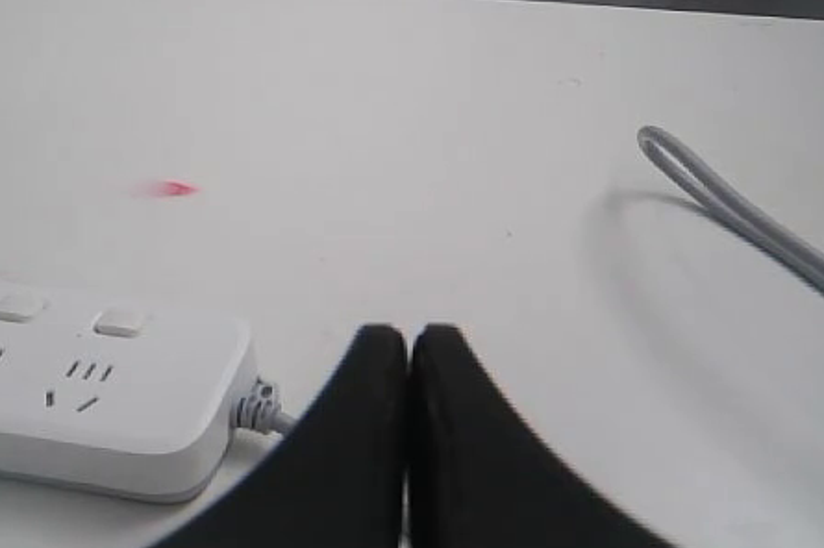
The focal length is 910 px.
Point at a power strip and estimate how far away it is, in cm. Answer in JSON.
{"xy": [67, 387], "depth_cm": 31.7}
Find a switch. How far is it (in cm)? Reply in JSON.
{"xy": [13, 308], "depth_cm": 35.1}
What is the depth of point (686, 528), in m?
0.309
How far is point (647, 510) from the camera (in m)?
0.315
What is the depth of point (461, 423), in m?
0.089
